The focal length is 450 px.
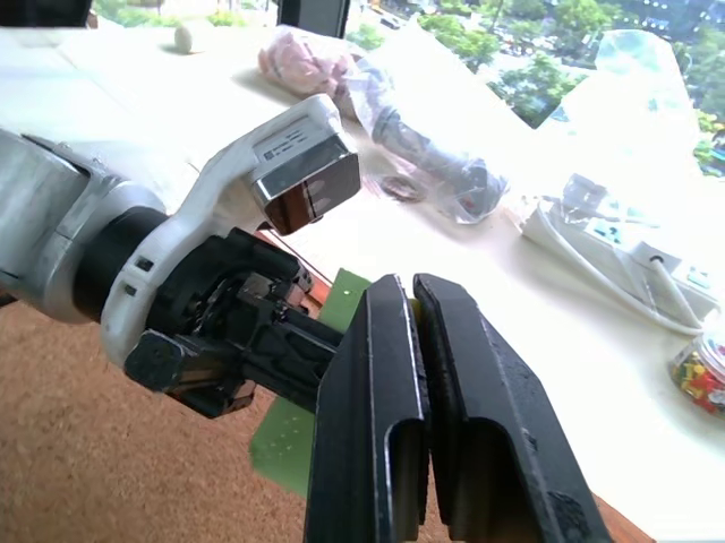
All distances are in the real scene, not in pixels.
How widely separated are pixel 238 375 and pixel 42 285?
2.70 inches

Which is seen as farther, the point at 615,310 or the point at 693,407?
the point at 615,310

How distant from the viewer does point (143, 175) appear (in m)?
0.356

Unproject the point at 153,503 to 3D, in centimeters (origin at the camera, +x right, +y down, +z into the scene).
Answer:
(-8.7, 10.0, 18.8)

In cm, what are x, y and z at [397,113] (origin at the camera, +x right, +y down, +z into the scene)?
(3.7, -14.8, 41.5)

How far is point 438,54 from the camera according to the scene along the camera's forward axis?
1.573 feet

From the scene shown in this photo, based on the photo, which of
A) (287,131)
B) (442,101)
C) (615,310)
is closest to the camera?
(287,131)

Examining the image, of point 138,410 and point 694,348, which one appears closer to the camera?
point 138,410

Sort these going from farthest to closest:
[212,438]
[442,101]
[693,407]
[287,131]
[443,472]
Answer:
1. [442,101]
2. [693,407]
3. [212,438]
4. [287,131]
5. [443,472]

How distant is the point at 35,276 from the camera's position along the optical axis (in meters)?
0.139

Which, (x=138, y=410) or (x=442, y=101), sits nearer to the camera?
(x=138, y=410)

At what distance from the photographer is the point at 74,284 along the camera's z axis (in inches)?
5.70

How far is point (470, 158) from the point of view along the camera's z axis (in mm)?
379

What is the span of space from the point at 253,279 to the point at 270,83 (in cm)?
49.0

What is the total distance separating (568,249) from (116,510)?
1.198ft

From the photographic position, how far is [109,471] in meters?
0.194

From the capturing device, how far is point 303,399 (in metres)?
0.126

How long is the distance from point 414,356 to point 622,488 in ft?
0.875

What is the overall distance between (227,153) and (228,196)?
0.014 meters

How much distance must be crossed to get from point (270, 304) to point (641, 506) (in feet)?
0.834

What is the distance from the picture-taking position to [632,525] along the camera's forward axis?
22.9 cm

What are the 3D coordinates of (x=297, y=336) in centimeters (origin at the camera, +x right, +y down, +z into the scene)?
(-1.8, 1.9, 13.2)

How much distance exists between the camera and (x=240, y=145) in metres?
0.147
